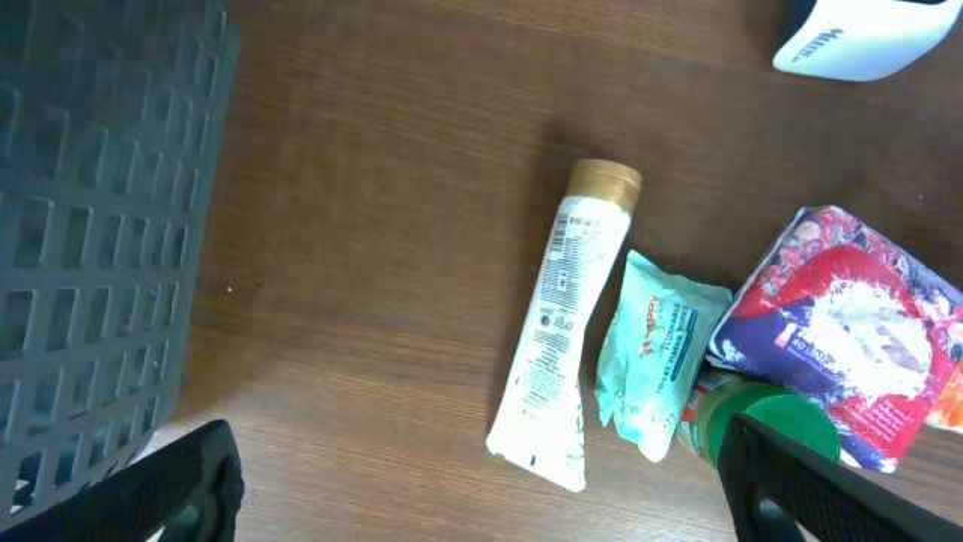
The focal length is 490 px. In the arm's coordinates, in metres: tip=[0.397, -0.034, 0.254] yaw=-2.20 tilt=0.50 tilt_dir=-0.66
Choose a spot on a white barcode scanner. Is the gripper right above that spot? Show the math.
White barcode scanner: pixel (858, 39)
Going straight down, the gripper lands at: (474, 334)
Error right in the picture: about 0.251 m
Error up in the picture: about 0.200 m
Picture right, in the arm's axes = (cos(yaw), sin(yaw)) = (cos(-2.20), sin(-2.20)) = (-0.589, -0.808)
Picture up, in the arm's axes = (-sin(yaw), cos(yaw)) = (0.808, -0.589)
Move = error right * picture right + error up * picture up = 0.251 * (-0.589, -0.808) + 0.200 * (0.808, -0.589) = (0.014, -0.321) m
Goal = tip + move = (0.397, -0.034) + (0.014, -0.321) = (0.411, -0.355) m
Length of the move = sqrt(0.014^2 + (-0.321)^2) = 0.321 m
Lined up (within 0.02 m)? 0.321 >= 0.02, so no
